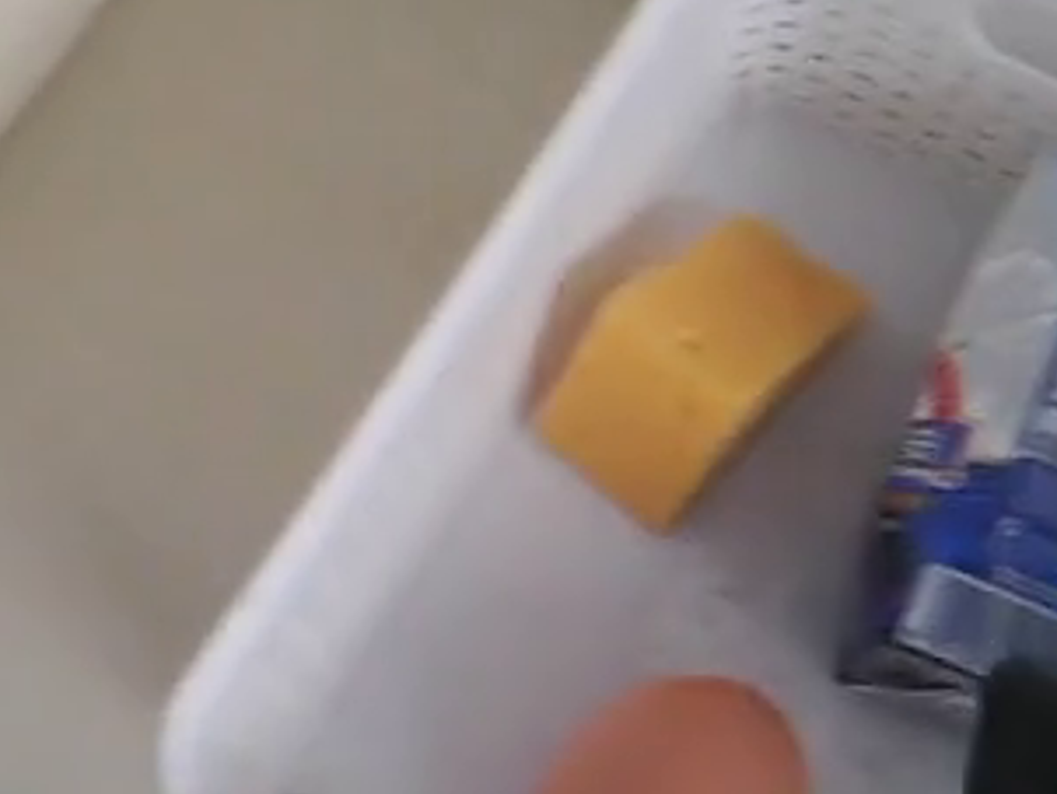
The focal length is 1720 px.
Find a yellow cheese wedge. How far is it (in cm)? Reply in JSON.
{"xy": [687, 355], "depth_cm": 31.3}
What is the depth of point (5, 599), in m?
0.358
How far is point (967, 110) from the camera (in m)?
0.345
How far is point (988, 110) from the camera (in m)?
0.341
